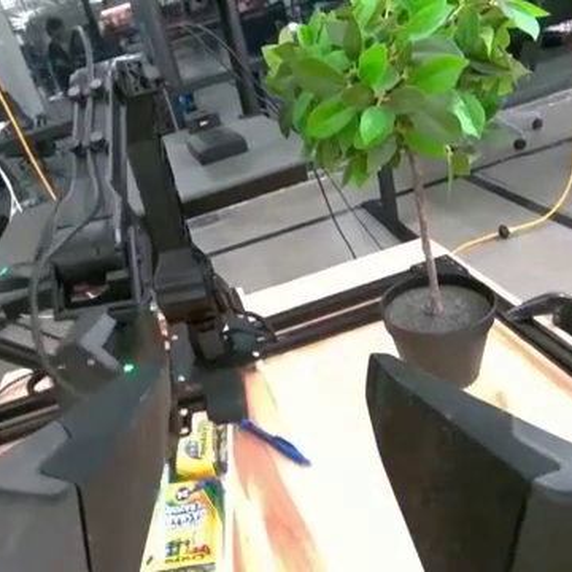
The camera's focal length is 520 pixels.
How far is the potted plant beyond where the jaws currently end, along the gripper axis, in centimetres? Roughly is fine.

About 32 centimetres.

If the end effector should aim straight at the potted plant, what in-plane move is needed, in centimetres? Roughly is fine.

Right by 11 centimetres and up by 7 centimetres.

